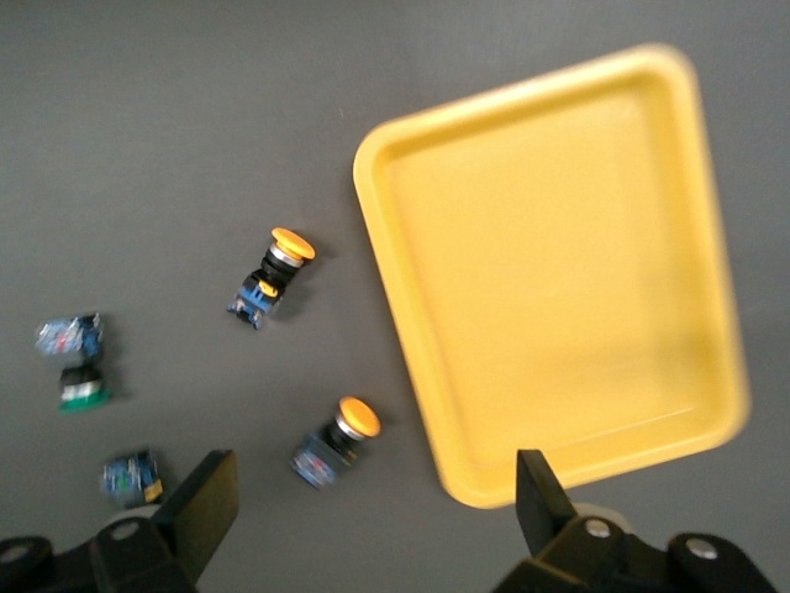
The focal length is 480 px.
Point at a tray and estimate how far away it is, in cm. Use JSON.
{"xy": [557, 271], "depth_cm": 40.6}
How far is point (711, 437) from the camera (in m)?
0.40
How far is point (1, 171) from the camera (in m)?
0.39
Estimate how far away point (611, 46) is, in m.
0.38
